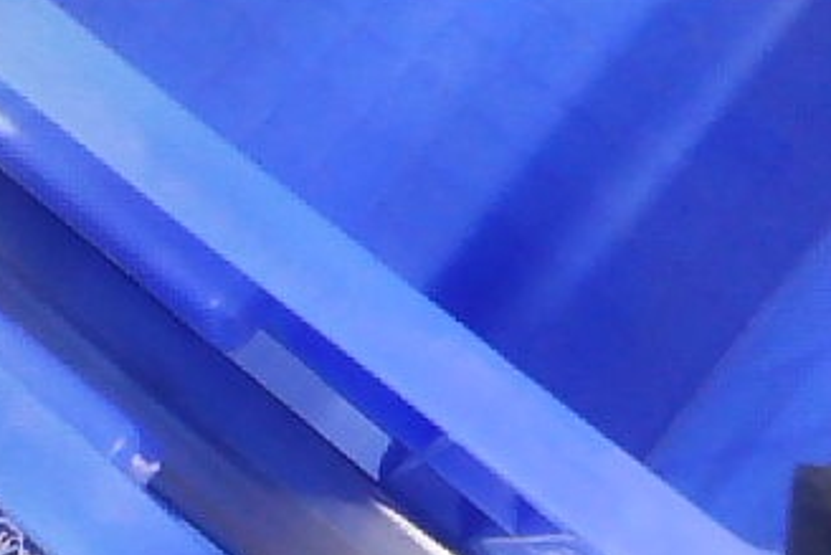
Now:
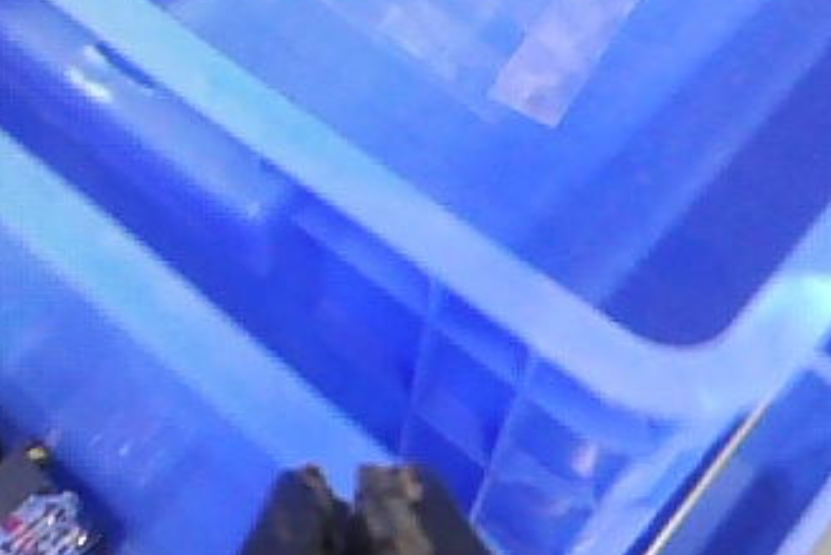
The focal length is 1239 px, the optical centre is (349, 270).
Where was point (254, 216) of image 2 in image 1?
[217, 308]
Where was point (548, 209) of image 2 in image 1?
[579, 82]
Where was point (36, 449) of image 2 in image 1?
out of view
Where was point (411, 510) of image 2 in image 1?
on the gripper
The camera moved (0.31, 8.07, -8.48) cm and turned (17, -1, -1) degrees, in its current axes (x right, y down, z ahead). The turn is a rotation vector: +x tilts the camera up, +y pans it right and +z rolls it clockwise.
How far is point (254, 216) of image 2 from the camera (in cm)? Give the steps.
In image 1: (217, 308)
Lens distortion: small
Corrected for the turn = (217, 308) rotated by (-17, 1, 1) degrees = (228, 688)
Shift in y = 688 - 216 = 472 px
Pixels from centre = 688 - 270 = 418 px
Depth = (focal length * move down - pixels from centre * move ahead) / shift = (1239 * 8.07 - 418 * (-8.48)) / 472 = (9998.73 - (-3544.64)) / 472 = 13543.37 / 472 = 28.7 cm
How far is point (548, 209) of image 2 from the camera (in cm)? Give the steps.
In image 1: (579, 82)
Lens distortion: small
Corrected for the turn = (579, 82) rotated by (-17, 1, 1) degrees = (602, 457)
Shift in y = 457 - 209 = 248 px
Pixels from centre = 457 - 270 = 187 px
Depth = (focal length * move down - pixels from centre * move ahead) / shift = (1239 * 8.07 - 187 * (-8.48)) / 248 = (9998.73 - (-1585.76)) / 248 = 11584.49 / 248 = 46.7 cm
